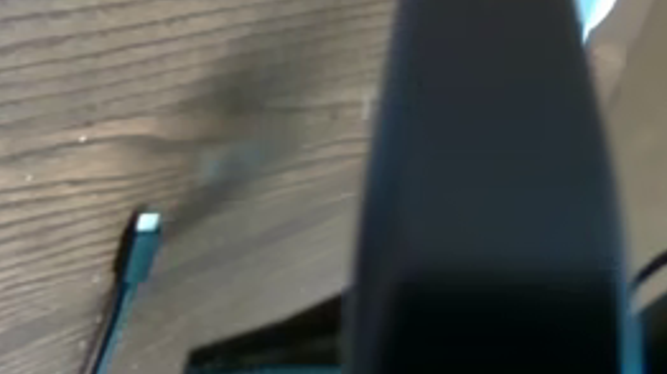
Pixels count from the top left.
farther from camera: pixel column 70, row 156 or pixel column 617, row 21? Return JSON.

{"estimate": "pixel column 617, row 21"}

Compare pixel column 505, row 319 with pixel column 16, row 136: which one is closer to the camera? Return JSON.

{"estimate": "pixel column 505, row 319"}

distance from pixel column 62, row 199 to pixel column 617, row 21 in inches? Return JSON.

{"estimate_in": 29.9}

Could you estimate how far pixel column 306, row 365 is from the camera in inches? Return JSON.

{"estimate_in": 11.7}

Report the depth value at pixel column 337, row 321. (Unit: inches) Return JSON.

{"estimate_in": 12.0}

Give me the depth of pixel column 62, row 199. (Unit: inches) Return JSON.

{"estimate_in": 10.6}

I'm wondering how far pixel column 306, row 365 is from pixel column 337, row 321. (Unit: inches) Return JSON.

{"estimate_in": 0.7}

